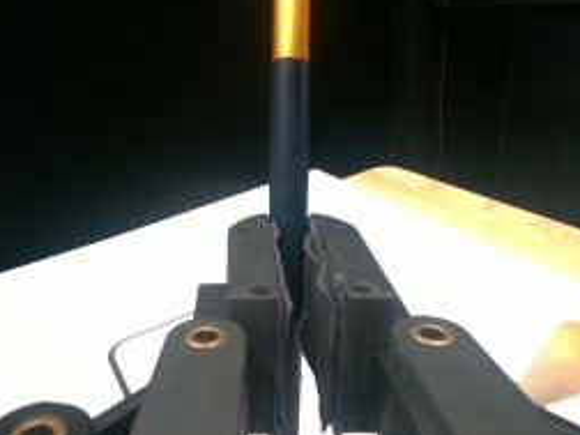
The spot at column 77, row 401 lies at roughly 26.8 cm from the camera.
The spot at column 58, row 268 lies at roughly 39.9 cm from the camera.
The spot at column 44, row 350 lies at roughly 30.8 cm from the camera.
The spot at column 397, row 205 lies at roughly 46.4 cm from the camera.
The spot at column 387, row 433 lies at roughly 7.7 cm from the camera.
The spot at column 205, row 153 lies at roughly 108.8 cm from the camera.
